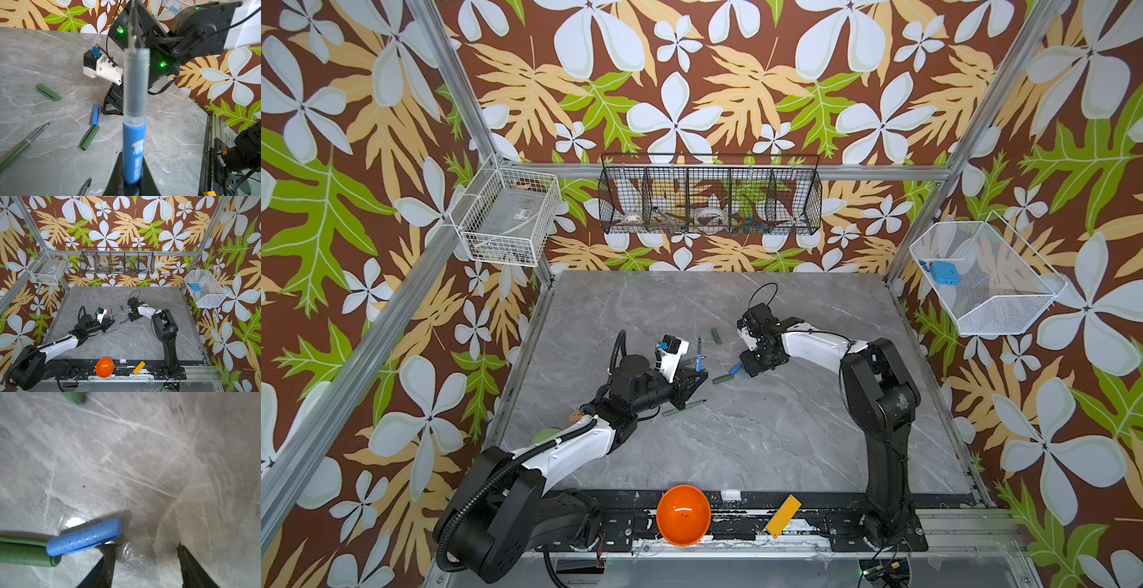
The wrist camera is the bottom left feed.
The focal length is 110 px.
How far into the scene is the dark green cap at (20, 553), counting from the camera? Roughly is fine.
9 centimetres
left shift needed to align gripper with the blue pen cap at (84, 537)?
Yes
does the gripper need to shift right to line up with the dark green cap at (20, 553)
No
